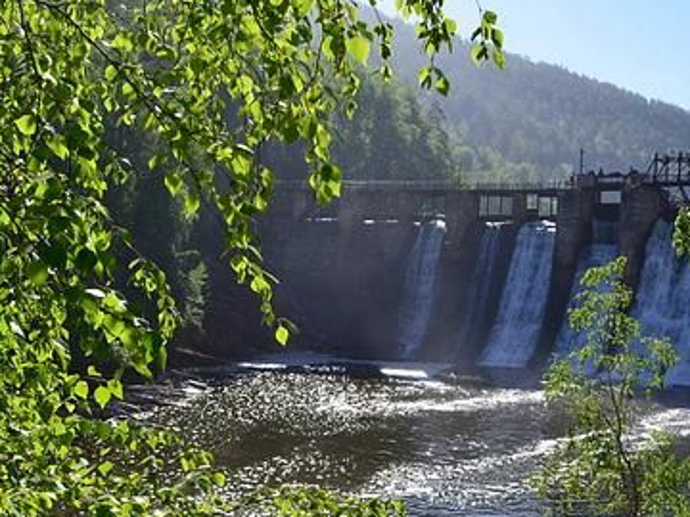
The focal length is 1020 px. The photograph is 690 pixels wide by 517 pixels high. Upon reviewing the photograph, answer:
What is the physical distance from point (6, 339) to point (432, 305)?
2092 inches

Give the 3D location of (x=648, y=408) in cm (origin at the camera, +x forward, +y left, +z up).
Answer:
(3629, -1103, -547)

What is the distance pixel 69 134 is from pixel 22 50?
54.8 inches

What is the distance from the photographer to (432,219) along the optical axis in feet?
202

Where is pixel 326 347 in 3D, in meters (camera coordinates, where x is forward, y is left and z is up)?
(58.56, 1.02, -5.09)

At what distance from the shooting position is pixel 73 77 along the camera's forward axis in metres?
4.59

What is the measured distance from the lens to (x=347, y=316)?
6017 cm

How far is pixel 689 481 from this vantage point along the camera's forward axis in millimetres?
13449

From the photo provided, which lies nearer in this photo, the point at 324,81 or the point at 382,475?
the point at 324,81

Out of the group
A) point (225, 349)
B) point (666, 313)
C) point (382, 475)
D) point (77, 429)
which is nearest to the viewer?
point (77, 429)

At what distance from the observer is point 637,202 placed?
46.8m

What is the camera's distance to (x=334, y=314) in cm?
6072

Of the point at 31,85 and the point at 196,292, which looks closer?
the point at 31,85

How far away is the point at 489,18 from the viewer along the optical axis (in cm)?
376

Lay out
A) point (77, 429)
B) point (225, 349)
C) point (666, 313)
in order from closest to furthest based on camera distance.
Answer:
point (77, 429), point (666, 313), point (225, 349)

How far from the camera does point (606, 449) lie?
1351 cm

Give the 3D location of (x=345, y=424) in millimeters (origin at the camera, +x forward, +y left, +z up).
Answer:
(33894, -34, -5496)

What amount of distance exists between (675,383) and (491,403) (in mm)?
8618

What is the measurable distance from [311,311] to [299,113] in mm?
58026

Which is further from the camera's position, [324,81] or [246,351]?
[246,351]

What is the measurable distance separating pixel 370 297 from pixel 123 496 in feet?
183

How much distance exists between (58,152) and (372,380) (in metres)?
43.7

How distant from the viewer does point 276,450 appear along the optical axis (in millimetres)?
29142
